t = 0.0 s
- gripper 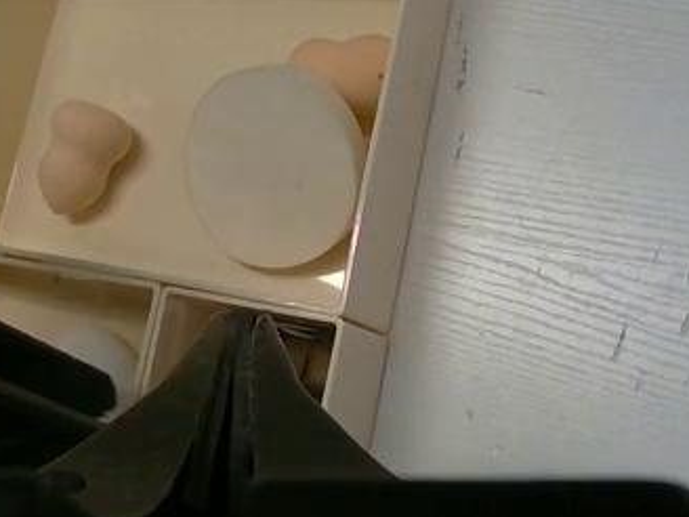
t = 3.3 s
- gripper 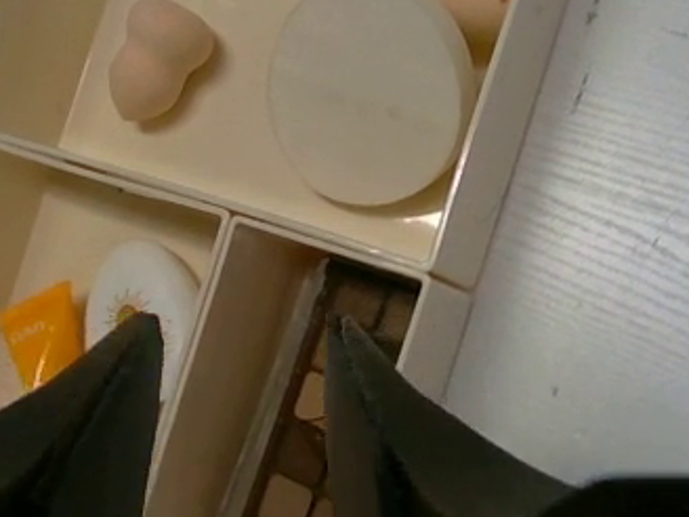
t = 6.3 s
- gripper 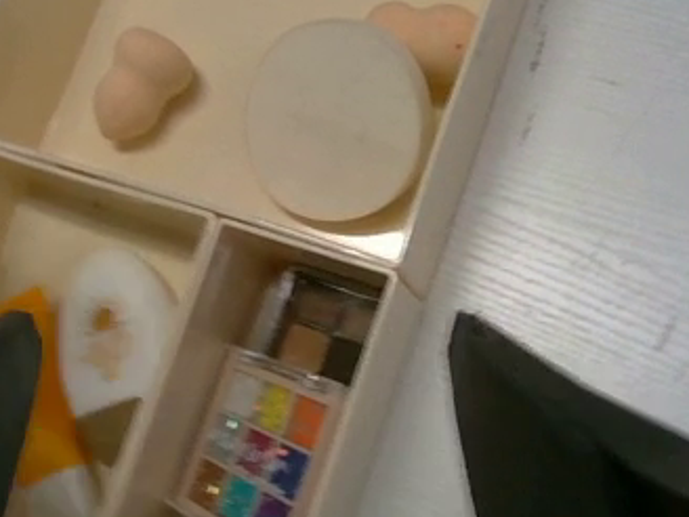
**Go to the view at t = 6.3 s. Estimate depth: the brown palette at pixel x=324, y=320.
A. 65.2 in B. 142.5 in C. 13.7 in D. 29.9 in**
C. 13.7 in

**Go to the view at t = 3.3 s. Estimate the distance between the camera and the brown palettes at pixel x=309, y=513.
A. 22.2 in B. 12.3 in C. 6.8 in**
B. 12.3 in

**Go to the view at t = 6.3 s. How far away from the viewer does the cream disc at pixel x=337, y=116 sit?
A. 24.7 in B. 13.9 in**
B. 13.9 in

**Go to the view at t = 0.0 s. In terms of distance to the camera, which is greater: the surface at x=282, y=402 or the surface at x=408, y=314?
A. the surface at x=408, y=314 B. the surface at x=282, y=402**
A. the surface at x=408, y=314

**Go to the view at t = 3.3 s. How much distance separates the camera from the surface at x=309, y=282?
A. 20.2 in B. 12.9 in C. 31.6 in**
B. 12.9 in

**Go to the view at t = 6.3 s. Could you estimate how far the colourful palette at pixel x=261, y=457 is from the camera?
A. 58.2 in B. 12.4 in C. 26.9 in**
B. 12.4 in

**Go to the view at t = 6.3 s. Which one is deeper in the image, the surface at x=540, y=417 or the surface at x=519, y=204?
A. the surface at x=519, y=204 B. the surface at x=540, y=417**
A. the surface at x=519, y=204

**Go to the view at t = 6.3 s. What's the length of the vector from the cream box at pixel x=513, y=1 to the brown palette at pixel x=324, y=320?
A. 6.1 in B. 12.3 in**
A. 6.1 in

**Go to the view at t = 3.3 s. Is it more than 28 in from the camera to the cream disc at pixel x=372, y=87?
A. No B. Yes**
A. No

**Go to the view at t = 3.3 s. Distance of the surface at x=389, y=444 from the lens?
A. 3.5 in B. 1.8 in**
A. 3.5 in

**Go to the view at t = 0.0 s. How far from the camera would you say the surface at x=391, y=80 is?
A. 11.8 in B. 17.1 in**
A. 11.8 in

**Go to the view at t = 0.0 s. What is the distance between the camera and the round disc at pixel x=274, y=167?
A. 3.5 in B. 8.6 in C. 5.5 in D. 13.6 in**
D. 13.6 in

